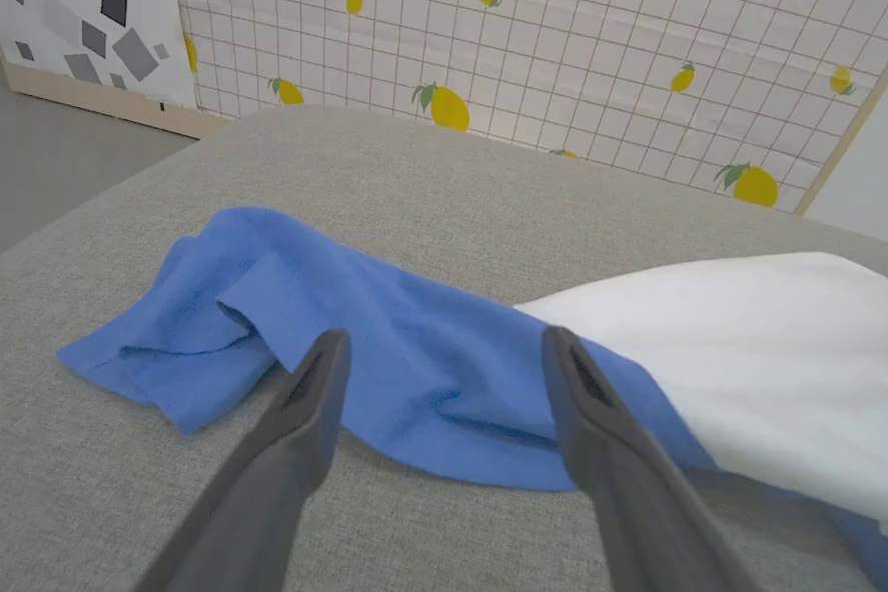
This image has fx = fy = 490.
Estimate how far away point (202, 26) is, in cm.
97.1
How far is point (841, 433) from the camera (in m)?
0.172
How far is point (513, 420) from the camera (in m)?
0.186
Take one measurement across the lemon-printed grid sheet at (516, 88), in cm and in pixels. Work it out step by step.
Actual size ≈ 125.9 cm
Edges: (197, 88), (872, 88)
Size in pixels = 872 - 197 = 675 px
